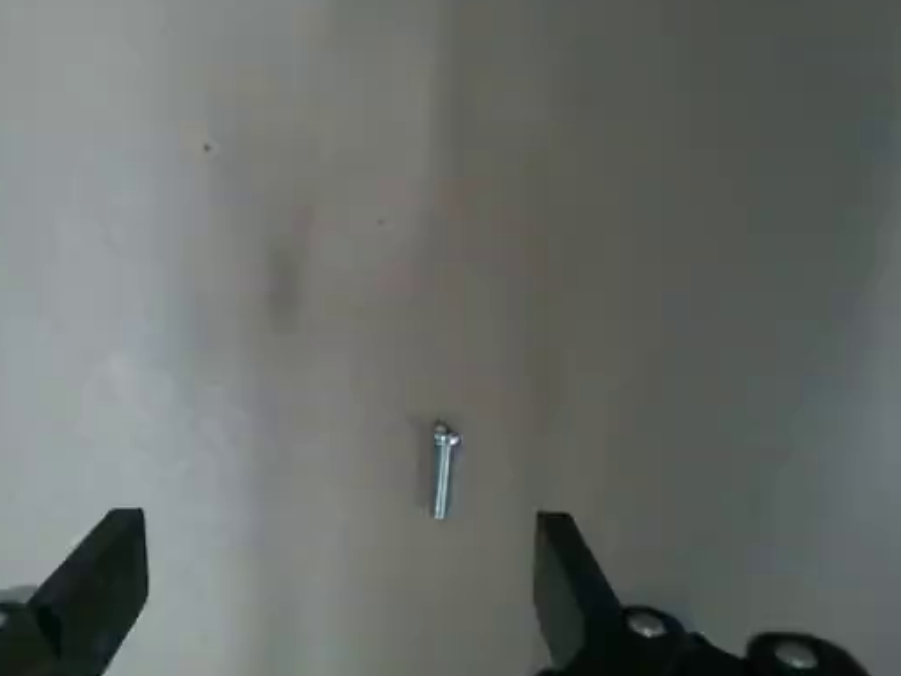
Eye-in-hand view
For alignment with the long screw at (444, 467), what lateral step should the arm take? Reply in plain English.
In the left-right direction, the long screw at (444, 467) is displaced from the claw by 2.8 cm to the right.
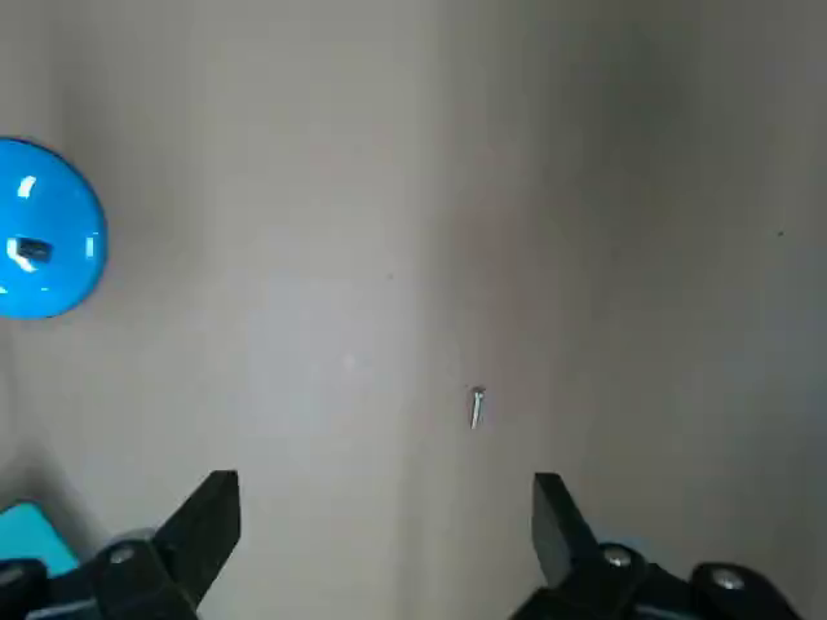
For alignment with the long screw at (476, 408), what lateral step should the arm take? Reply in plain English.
In the left-right direction, the long screw at (476, 408) is displaced from the claw by 5.4 cm to the right.
